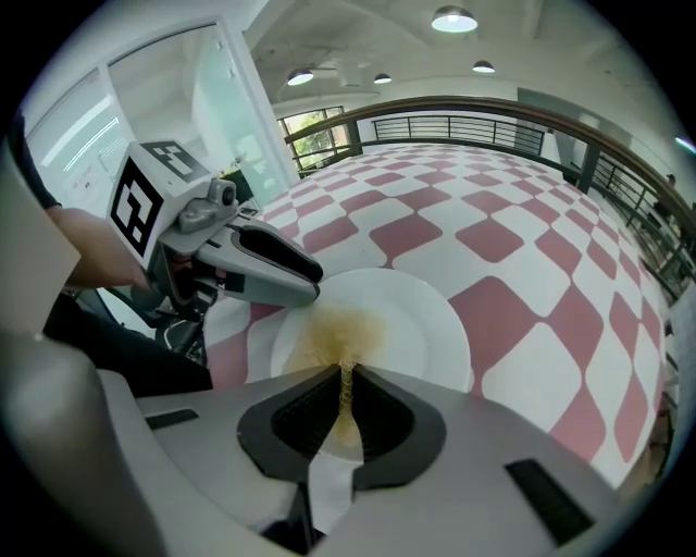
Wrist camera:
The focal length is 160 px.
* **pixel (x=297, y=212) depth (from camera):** 329 millimetres.
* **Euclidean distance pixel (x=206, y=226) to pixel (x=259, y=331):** 115 millimetres.
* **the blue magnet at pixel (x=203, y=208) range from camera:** No blue magnet visible.
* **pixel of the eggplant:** No eggplant visible.
